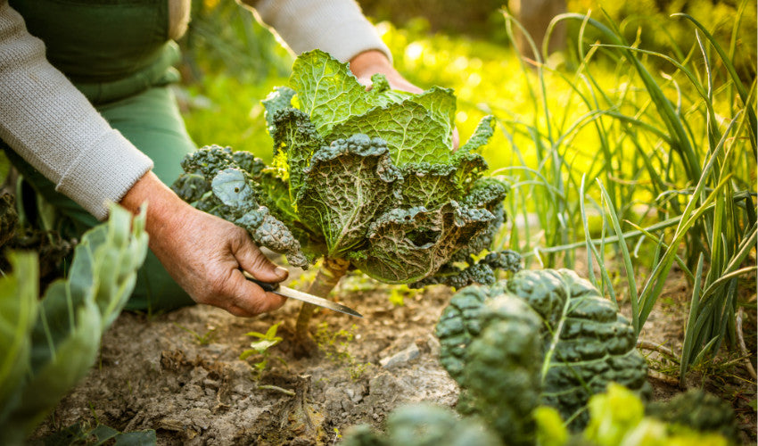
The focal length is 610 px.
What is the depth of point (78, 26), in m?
0.807
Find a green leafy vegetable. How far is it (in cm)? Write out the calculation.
Location: (361, 181)
Edges: (193, 154), (503, 213)
Size in the image = √((503 − 193)² + (213 − 154)²) = 316 px
Physical size ≈ 31.3 cm
Distance from the camera = focal length × physical size ÷ size in the image = 610 × 31.3 ÷ 316 = 60.4 cm
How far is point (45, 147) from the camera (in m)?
0.660
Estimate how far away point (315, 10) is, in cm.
86.3
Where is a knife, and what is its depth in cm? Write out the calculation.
Location: (301, 295)
Edges: (243, 275), (362, 316)
Size in the image = √((362 − 243)² + (316 − 275)²) = 126 px
Physical size ≈ 13.2 cm
Distance from the camera = focal length × physical size ÷ size in the image = 610 × 13.2 ÷ 126 = 63.9 cm
